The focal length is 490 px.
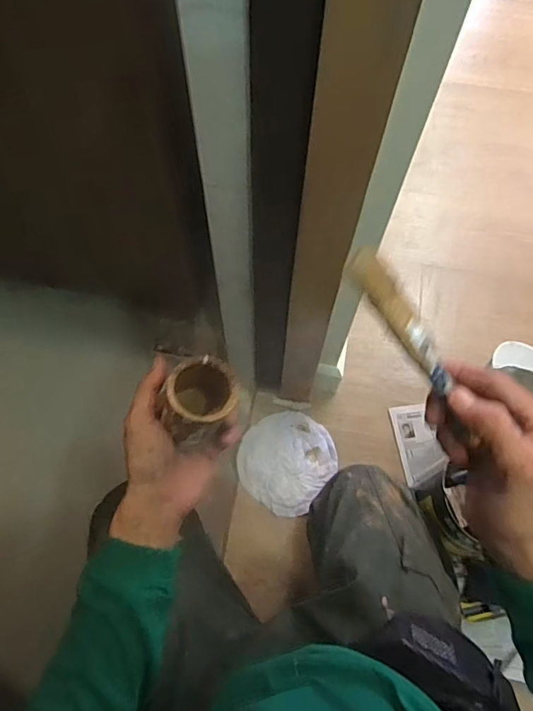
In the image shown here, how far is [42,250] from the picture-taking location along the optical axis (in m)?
0.951

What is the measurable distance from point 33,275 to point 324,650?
0.887 meters

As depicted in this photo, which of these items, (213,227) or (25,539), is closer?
(213,227)

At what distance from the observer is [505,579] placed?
0.325 m

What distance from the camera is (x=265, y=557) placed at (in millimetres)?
879

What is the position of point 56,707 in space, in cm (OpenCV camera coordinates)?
(-15.4, 25.7, 36.2)

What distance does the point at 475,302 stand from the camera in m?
1.125

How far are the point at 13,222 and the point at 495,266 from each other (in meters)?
1.040

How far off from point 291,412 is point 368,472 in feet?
0.694

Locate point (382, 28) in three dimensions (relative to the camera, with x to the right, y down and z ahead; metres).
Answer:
(0.071, -0.201, 0.304)

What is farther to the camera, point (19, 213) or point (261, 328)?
point (19, 213)

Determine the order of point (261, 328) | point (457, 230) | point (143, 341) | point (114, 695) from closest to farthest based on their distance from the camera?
1. point (114, 695)
2. point (261, 328)
3. point (143, 341)
4. point (457, 230)

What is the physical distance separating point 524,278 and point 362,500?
731 millimetres

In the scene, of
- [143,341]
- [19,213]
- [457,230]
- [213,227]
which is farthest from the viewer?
[457,230]

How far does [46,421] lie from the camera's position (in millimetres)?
997

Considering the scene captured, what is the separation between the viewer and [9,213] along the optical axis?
89.8 cm

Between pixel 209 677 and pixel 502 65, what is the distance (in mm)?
1649

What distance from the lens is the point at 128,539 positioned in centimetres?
40.2

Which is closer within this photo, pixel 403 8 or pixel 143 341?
pixel 403 8

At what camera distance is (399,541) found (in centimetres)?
66.4

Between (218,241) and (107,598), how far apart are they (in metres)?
0.395

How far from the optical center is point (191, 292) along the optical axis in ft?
3.071

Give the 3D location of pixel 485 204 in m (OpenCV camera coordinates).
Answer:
(0.543, -0.373, 1.222)
